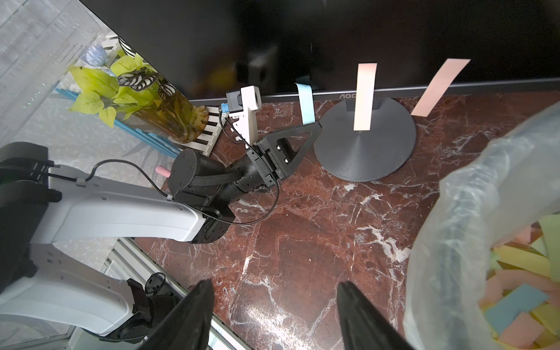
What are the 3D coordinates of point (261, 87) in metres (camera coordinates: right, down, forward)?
(-0.018, -0.126, 0.298)

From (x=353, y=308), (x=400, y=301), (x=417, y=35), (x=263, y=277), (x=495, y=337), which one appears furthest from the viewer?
(x=263, y=277)

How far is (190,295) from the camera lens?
0.081 metres

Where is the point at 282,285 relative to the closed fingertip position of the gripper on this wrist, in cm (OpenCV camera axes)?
(1.8, 15.1, 29.2)

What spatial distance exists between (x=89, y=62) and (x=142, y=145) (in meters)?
0.271

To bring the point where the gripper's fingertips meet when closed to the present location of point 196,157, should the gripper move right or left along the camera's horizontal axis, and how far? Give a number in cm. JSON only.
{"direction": "left", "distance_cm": 10.8}

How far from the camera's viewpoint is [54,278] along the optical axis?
223 millimetres

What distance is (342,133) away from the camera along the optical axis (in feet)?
1.433

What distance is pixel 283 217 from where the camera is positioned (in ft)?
1.435

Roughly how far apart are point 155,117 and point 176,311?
1.892 feet

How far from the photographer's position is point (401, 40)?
190 mm

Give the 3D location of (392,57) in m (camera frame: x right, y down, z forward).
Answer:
(0.126, -0.118, 0.208)

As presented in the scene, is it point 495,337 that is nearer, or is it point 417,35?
point 417,35

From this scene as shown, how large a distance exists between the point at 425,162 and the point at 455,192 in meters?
0.308

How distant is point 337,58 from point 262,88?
0.117 m

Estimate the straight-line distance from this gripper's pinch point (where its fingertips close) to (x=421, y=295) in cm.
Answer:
8.2

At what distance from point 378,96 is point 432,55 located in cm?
6.8

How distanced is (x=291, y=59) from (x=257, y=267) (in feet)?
1.209

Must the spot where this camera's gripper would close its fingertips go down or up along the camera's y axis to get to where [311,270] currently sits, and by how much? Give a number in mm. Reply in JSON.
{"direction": "down", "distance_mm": 117}

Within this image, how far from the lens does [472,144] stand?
34.6cm

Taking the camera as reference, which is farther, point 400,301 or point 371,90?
point 400,301

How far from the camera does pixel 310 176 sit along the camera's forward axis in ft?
1.462

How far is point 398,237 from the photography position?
0.341 m

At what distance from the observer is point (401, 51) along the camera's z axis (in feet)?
0.658

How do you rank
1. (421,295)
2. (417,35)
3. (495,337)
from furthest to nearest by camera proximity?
(495,337)
(417,35)
(421,295)

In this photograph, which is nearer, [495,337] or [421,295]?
[421,295]

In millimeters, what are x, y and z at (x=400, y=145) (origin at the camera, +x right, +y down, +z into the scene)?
(244, -55, 379)
